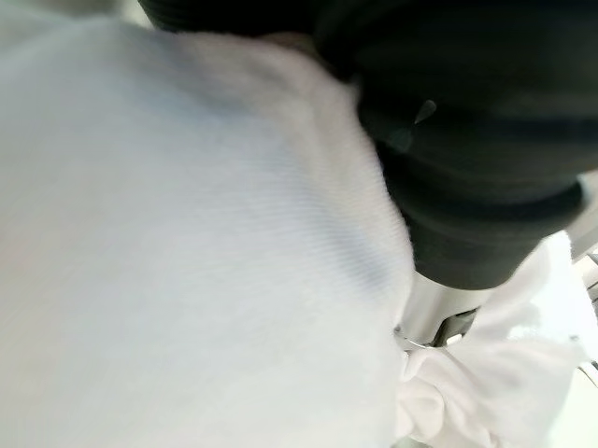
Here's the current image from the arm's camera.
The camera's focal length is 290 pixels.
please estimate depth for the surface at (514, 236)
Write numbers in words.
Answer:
Seven centimetres.
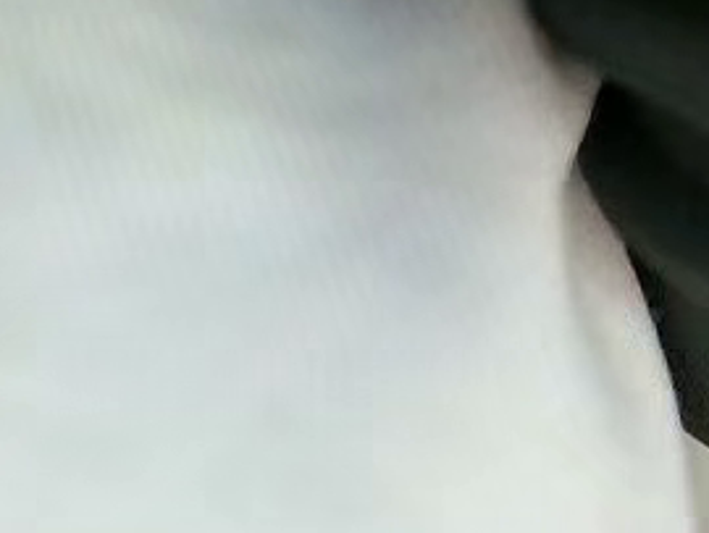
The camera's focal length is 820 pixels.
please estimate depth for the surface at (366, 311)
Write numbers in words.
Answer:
Nine centimetres.
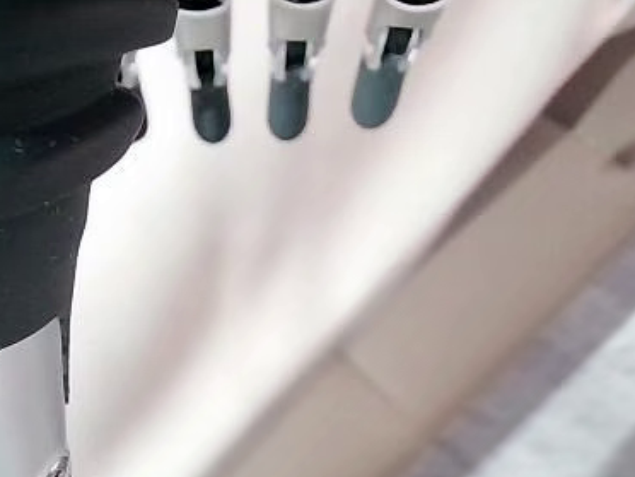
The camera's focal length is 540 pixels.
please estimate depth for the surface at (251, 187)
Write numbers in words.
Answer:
Thirty-two centimetres.
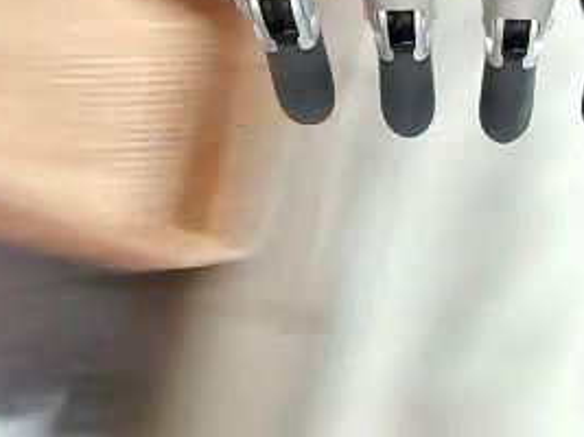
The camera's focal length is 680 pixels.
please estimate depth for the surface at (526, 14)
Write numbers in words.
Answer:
Fourteen centimetres.
